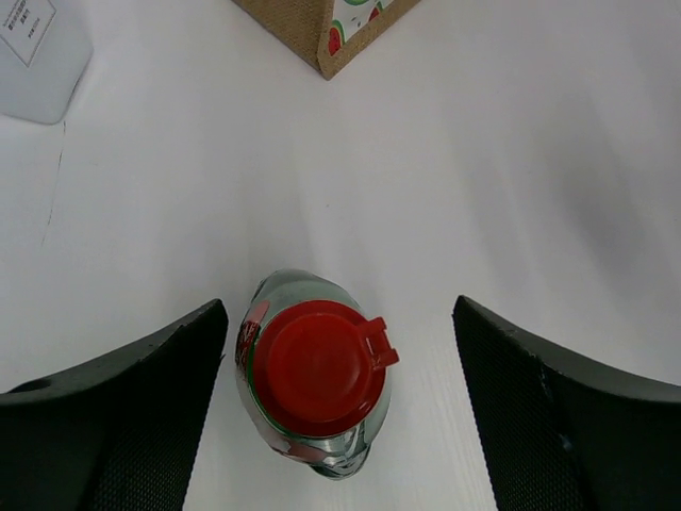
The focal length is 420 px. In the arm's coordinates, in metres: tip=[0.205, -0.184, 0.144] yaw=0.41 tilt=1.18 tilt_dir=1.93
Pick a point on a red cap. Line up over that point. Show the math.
Red cap: pixel (322, 359)
Where the gripper would land: (318, 345)
Gap right in the image ≈ -0.010 m
Gap up in the image ≈ -0.022 m
Image right, in the arm's axes = (cos(yaw), sin(yaw)) = (cos(0.41), sin(0.41)) = (0.917, 0.399)
Image up, in the arm's axes = (-sin(yaw), cos(yaw)) = (-0.399, 0.917)
Move = gap right × image right + gap up × image up = -0.010 × (0.917, 0.399) + (-0.022) × (-0.399, 0.917) = (0.000, -0.024) m
Target = tip + move = (0.205, -0.184) + (0.000, -0.024) = (0.205, -0.208) m
Length of the move = √(0.000² + (-0.024)²) = 0.024 m
Lined up to begin with (within 0.02 m)? 0.024 ≥ 0.02, so no
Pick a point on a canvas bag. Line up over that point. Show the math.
Canvas bag: pixel (327, 32)
Where the gripper would land: (318, 345)
Gap right in the image ≈ 0.002 m
Gap up in the image ≈ 0.222 m
Image right, in the arm's axes = (cos(yaw), sin(yaw)) = (cos(0.41), sin(0.41)) = (0.917, 0.399)
Image up, in the arm's axes = (-sin(yaw), cos(yaw)) = (-0.399, 0.917)
Move = gap right × image right + gap up × image up = 0.002 × (0.917, 0.399) + 0.222 × (-0.399, 0.917) = (-0.087, 0.204) m
Target = tip + move = (0.205, -0.184) + (-0.087, 0.204) = (0.118, 0.020) m
Length of the move = √((-0.087)² + 0.204²) = 0.222 m
Lined up to begin with (within 0.02 m)? 0.222 ≥ 0.02, so no
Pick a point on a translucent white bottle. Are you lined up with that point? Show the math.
Translucent white bottle: pixel (46, 47)
Where the gripper would land: (318, 345)
Gap right in the image ≈ -0.182 m
Gap up in the image ≈ 0.185 m
Image right, in the arm's axes = (cos(yaw), sin(yaw)) = (cos(0.41), sin(0.41)) = (0.917, 0.399)
Image up, in the arm's axes = (-sin(yaw), cos(yaw)) = (-0.399, 0.917)
Move = gap right × image right + gap up × image up = -0.182 × (0.917, 0.399) + 0.185 × (-0.399, 0.917) = (-0.241, 0.097) m
Target = tip + move = (0.205, -0.184) + (-0.241, 0.097) = (-0.036, -0.087) m
Length of the move = √((-0.241)² + 0.097²) = 0.260 m
Lined up (within 0.02 m)? 0.260 ≥ 0.02, so no
